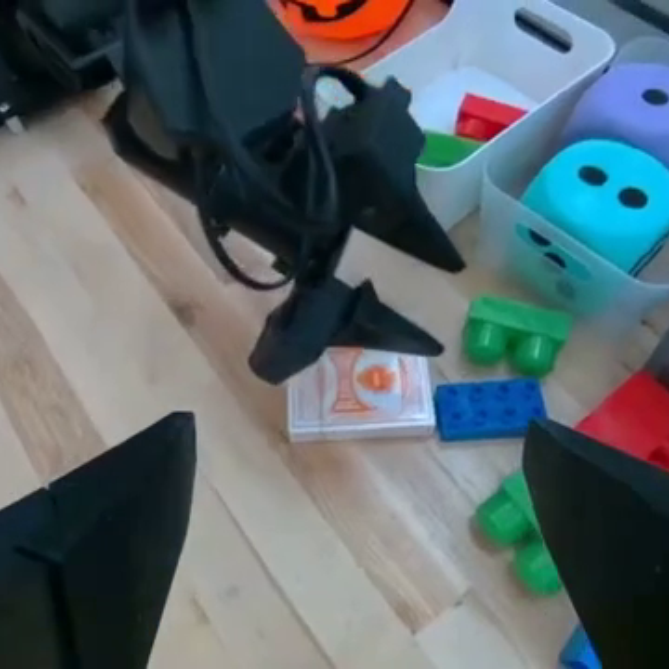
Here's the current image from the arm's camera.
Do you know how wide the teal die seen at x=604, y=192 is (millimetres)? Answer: Roughly 82 millimetres.
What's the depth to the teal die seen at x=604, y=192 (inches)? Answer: Roughly 14 inches.
